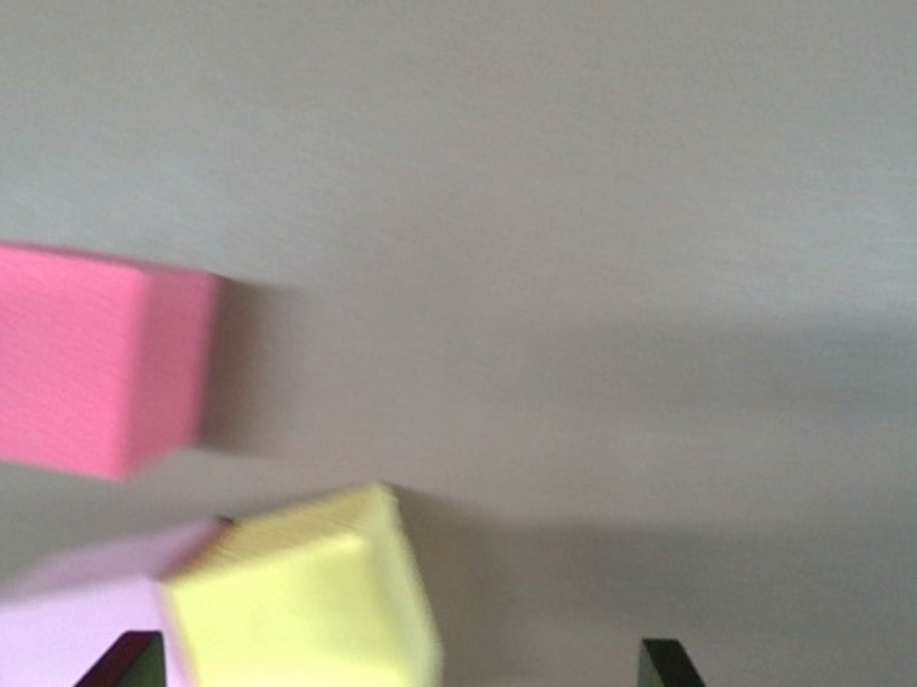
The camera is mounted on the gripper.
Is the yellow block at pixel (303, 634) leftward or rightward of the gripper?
Left, no doubt.

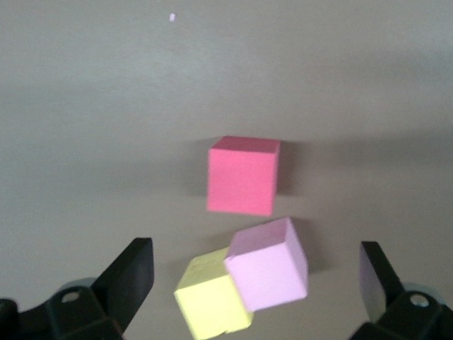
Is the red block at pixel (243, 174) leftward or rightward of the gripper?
Left, no doubt.

